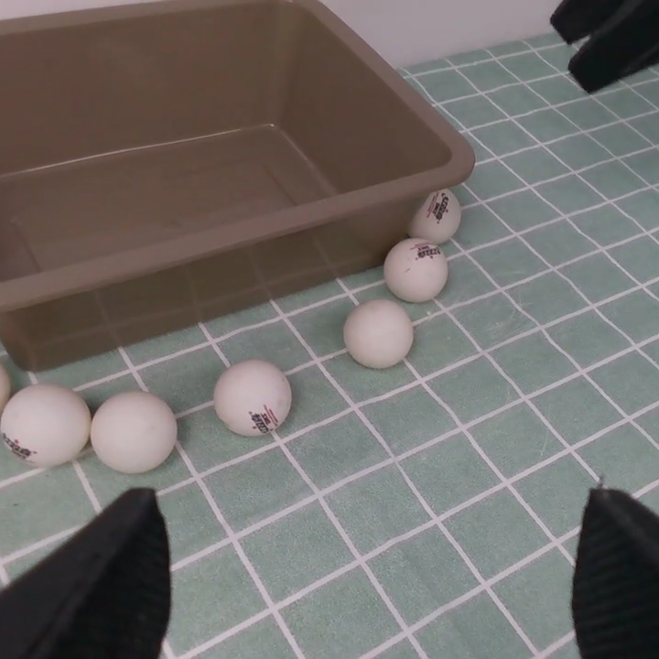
quick one: x, y, z of the ball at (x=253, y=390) from the camera in centimeters? axes x right, y down, z forward. -> (-5.2, 2.6, 42.2)
